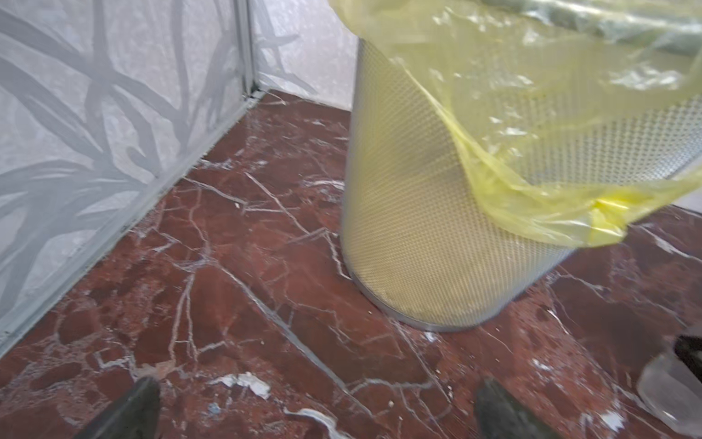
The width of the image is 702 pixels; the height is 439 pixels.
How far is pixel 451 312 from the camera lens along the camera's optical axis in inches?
12.03

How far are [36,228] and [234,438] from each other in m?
0.32

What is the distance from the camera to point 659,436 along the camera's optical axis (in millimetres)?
314

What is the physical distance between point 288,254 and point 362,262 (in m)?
0.10

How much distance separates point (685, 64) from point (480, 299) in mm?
207

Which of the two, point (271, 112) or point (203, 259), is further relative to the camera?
point (271, 112)

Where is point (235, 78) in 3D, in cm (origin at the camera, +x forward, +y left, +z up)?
(60.6, 23.6, 26.7)

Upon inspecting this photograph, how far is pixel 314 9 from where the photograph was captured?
0.53 meters

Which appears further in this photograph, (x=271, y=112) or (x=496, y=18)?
(x=271, y=112)

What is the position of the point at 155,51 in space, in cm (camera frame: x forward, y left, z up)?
(41.0, 27.8, 22.2)

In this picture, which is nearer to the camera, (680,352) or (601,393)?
(680,352)

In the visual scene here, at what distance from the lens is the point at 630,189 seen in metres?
0.17

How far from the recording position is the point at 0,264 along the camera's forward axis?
0.30 m

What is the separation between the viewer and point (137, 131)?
41.9 cm

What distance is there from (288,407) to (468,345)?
0.632 feet

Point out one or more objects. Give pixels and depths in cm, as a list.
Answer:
- yellow liner (549, 90): 13.5 cm

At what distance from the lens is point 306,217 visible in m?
0.41

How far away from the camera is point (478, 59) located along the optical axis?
0.14 m
